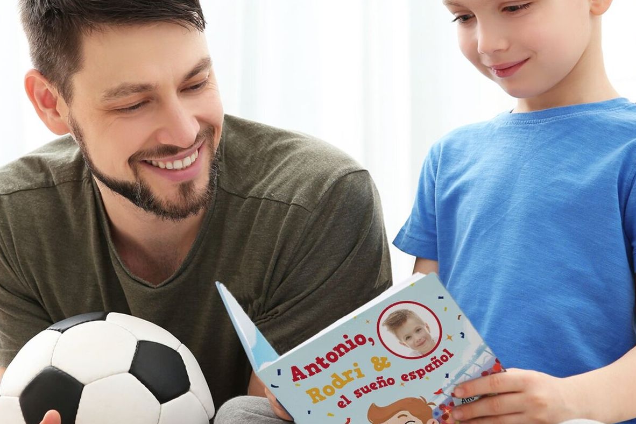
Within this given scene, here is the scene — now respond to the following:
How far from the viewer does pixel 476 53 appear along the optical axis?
3.62ft

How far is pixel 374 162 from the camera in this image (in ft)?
9.62

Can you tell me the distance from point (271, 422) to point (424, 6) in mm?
2218

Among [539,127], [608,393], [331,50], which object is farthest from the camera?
[331,50]

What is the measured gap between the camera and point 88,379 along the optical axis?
105cm

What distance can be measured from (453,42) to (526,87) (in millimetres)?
2065

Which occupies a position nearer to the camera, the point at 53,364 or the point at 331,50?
the point at 53,364

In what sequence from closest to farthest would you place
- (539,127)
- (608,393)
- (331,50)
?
(608,393)
(539,127)
(331,50)

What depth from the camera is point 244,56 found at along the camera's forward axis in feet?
8.73

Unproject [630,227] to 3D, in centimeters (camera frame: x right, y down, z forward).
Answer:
(32, 2, 103)

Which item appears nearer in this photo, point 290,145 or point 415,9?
point 290,145

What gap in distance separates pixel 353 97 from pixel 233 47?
1.49 feet

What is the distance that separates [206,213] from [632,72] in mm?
2326

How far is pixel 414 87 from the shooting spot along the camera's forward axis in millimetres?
3092

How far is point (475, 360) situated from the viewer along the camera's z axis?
34.6 inches

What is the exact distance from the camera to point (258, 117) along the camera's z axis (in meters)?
2.66

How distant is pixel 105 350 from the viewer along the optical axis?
1.08m

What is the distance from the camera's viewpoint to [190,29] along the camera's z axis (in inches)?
46.1

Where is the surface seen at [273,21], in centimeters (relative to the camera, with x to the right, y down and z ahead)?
(-12, -52, 271)

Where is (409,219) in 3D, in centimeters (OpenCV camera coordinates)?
(11, 1, 126)

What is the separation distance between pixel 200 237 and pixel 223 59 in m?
1.39

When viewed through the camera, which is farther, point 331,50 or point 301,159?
point 331,50

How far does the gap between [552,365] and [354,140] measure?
1.88m
